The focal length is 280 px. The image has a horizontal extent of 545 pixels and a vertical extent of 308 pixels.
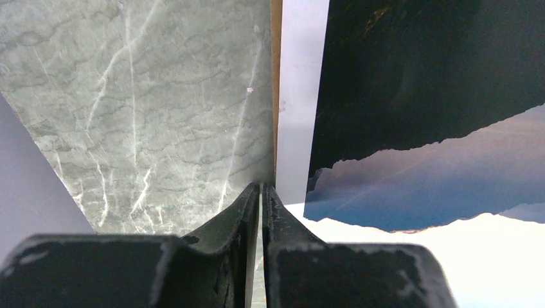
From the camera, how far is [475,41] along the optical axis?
0.10 m

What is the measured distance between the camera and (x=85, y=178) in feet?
0.53

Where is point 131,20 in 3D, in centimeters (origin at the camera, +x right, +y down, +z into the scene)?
(-5.7, -5.5, 11.1)

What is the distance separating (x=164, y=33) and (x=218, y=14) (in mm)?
24

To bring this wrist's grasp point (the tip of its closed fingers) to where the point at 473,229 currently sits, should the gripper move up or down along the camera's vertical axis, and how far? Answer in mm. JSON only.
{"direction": "down", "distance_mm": 21}

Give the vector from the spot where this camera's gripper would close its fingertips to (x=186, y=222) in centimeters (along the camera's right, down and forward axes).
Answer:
(-4.8, 2.4, 2.4)

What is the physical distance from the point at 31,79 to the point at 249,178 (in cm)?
11.5

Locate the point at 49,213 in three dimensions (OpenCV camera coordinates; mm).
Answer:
(-144, 37, 178)

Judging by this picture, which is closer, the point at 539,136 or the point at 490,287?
the point at 539,136

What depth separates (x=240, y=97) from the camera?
0.407 ft

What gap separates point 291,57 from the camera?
0.358 feet

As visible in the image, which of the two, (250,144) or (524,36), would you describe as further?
(250,144)

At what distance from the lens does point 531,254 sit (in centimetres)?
14.6

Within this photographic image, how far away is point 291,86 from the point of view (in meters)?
0.12

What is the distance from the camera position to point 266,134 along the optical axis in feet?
0.44

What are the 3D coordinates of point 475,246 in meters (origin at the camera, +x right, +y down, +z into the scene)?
(0.110, 0.049, 0.149)

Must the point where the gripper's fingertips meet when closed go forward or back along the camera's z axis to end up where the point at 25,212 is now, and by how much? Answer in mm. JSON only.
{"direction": "forward", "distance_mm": 20}

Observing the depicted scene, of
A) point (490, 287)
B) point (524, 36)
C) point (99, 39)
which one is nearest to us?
point (524, 36)

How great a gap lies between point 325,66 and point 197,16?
5.4 centimetres

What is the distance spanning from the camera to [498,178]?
12.4 centimetres

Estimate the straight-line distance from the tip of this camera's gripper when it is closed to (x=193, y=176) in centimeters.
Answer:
3.8

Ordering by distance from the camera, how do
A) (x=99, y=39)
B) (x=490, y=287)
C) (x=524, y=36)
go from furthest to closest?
1. (x=490, y=287)
2. (x=99, y=39)
3. (x=524, y=36)

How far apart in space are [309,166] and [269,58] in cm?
5.4

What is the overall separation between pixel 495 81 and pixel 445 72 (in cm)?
1.8

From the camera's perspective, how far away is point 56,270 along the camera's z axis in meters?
0.03
